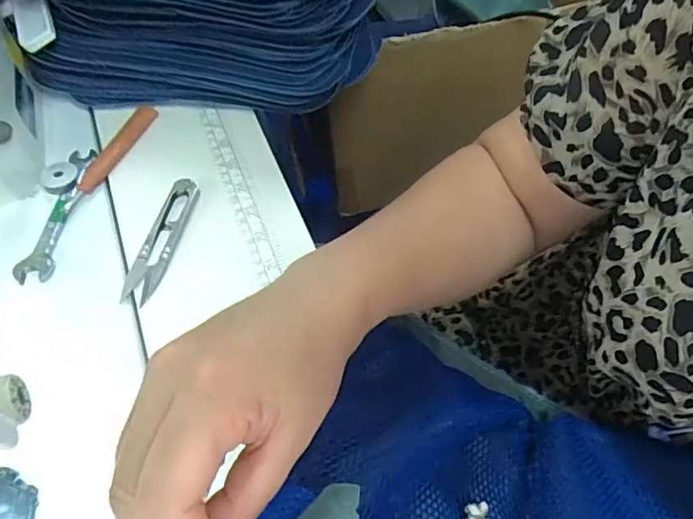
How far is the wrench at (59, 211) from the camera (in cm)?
38.8
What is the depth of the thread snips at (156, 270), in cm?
37.8
